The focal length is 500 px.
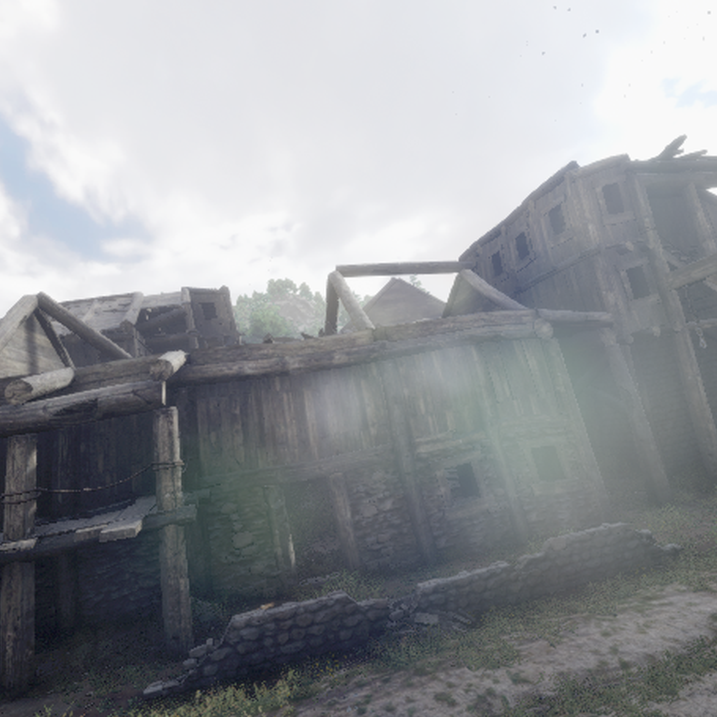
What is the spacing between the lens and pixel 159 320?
1083 inches

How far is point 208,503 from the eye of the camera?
454 inches

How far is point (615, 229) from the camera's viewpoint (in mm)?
15280

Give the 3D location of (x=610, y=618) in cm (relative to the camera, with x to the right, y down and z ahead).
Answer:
(380, 389, 738)

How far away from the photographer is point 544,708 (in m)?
5.67

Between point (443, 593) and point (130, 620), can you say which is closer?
point (443, 593)

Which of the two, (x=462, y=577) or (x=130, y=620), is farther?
(x=130, y=620)

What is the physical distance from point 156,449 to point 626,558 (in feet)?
29.8

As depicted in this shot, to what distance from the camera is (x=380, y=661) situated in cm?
750

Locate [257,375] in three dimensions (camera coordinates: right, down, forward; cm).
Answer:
(-230, 38, 1213)

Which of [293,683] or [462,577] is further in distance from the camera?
[462,577]

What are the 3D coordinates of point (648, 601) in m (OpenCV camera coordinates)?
(4.59, 3.81, 7.69)

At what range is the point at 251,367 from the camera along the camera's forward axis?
1208 cm

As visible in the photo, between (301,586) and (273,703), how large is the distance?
4588mm

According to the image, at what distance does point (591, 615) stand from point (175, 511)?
704 cm

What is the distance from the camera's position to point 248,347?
483 inches

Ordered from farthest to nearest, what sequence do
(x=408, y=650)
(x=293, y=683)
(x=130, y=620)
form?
1. (x=130, y=620)
2. (x=408, y=650)
3. (x=293, y=683)

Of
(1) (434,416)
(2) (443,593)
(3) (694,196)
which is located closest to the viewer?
(2) (443,593)

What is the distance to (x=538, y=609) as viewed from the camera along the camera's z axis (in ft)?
27.9

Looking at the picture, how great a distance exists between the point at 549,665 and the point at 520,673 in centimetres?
40

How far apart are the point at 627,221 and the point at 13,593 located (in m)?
17.7

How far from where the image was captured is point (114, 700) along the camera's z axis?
25.5 feet

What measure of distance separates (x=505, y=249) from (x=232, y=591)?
50.6 feet
